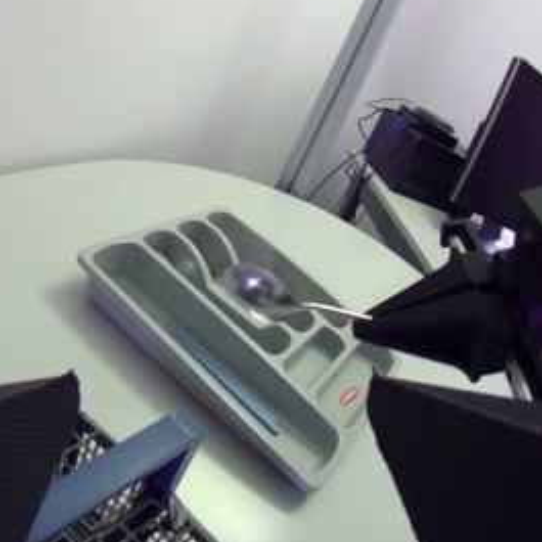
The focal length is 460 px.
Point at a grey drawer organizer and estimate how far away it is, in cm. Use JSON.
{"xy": [307, 387], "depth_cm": 50.2}
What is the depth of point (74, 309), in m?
0.514
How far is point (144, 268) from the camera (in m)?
0.564
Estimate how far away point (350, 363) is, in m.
0.604
